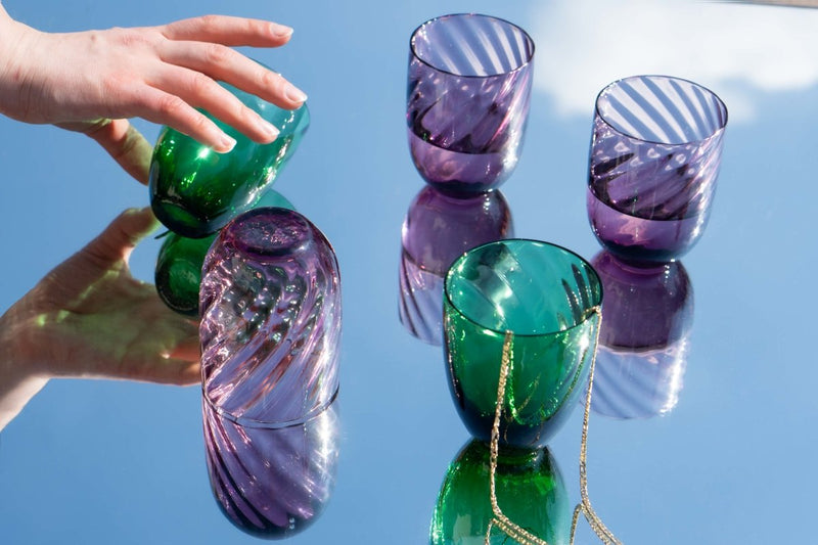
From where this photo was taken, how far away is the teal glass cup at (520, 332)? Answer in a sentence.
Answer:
Relative to the camera, the teal glass cup at (520, 332) sits at a depth of 874 mm.
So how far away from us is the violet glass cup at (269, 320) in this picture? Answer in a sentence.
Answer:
Along the camera's viewing axis, the violet glass cup at (269, 320) is 829 mm out.
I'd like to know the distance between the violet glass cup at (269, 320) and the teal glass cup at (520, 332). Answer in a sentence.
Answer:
From the violet glass cup at (269, 320) to the teal glass cup at (520, 332) it is 129 mm.
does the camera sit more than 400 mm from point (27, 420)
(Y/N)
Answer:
Y
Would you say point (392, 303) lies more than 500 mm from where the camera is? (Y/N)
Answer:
Y
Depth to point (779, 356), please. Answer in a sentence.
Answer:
In this image, the depth of point (779, 356) is roughly 914 mm.
